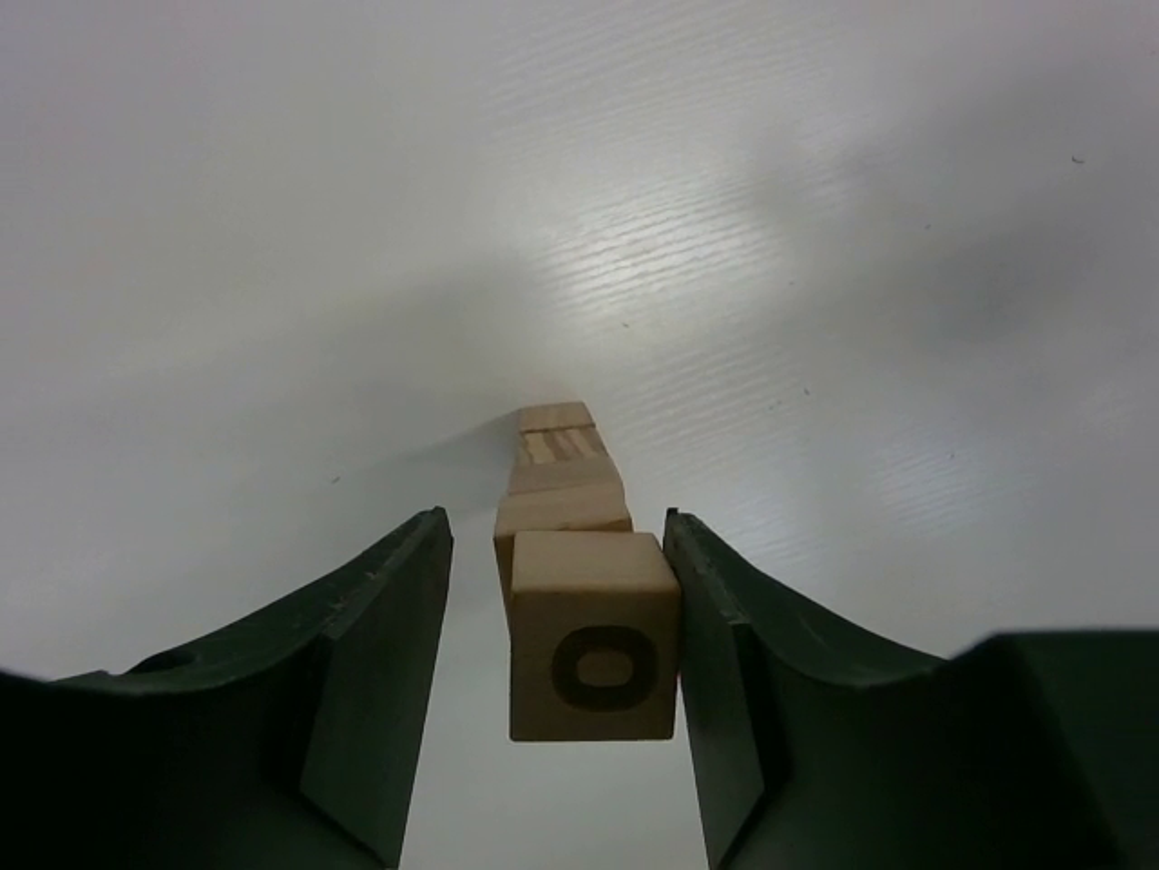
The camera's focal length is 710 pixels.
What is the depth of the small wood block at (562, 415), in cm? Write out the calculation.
True span ≈ 2.8 cm
Opposite edges: (521, 420), (589, 413)
Apparent span = √((589 - 521)² + (420 - 413)²) = 68 px
Depth = focal length · true span / apparent span = 710 · 2.8 / 68 = 29.2 cm
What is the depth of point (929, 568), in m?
0.353
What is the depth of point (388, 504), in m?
0.326
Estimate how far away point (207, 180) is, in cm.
29.4
